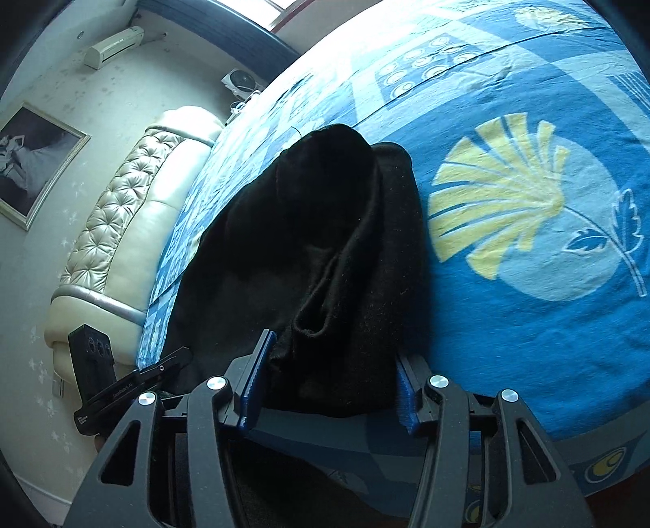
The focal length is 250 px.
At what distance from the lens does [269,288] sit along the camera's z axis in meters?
0.18

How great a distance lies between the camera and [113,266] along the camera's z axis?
88.0 cm

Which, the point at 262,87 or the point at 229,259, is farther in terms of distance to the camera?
the point at 262,87

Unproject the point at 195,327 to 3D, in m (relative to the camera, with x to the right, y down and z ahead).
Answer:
(-0.147, 0.061, 0.243)

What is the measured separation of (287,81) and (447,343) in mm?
1079

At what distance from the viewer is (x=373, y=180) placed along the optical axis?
0.421 ft

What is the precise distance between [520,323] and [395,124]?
0.19 m

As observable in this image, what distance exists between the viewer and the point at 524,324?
81 millimetres

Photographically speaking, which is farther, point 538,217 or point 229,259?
point 229,259

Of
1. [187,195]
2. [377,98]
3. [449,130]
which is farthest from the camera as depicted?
[187,195]

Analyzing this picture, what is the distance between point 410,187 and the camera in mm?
131

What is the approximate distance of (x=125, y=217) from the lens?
99.7 centimetres

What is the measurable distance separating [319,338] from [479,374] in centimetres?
7.5

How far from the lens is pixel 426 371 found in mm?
87

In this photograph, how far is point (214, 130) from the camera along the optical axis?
1.49 metres

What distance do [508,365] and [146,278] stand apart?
1308mm

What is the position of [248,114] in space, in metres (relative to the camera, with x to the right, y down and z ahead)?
(-0.412, -0.818, 1.053)

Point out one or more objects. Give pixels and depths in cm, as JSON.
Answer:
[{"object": "pants", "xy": [325, 243], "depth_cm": 14.5}, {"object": "padded headboard", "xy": [122, 227], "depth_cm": 96.9}]
